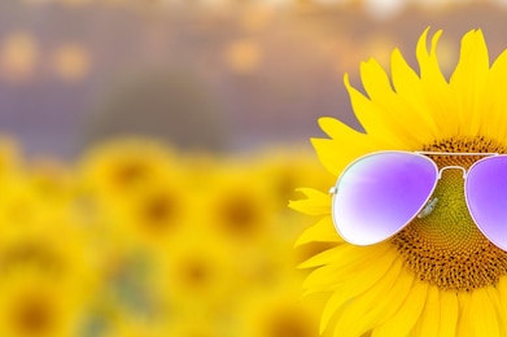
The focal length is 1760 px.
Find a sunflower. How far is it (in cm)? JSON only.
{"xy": [448, 248], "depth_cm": 97.8}
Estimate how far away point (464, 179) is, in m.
0.982
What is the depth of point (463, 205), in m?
0.987
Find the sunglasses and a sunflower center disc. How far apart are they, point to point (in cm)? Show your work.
Sunglasses: pixel (490, 197), depth ≈ 95.6 cm
Sunflower center disc: pixel (453, 228), depth ≈ 98.8 cm
Difference in the image plane ≈ 2.4 cm
Depth difference = 98.8 - 95.6 = 3.2 cm
Distance = sqrt(difference in the image plane^2 + depth difference^2) = sqrt(2.4^2 + 3.2^2) = 4.0 cm
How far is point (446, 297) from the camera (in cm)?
95.7
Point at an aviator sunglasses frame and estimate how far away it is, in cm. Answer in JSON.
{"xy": [470, 197], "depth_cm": 96.1}
